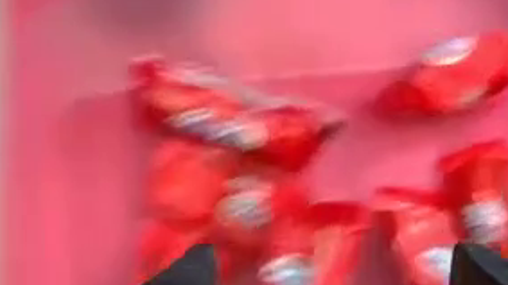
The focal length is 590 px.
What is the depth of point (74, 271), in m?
0.208
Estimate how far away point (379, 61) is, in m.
0.294
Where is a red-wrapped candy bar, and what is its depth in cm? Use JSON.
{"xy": [417, 223], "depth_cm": 22.5}
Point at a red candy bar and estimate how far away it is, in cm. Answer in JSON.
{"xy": [465, 70], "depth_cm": 27.2}
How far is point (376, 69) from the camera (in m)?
0.294
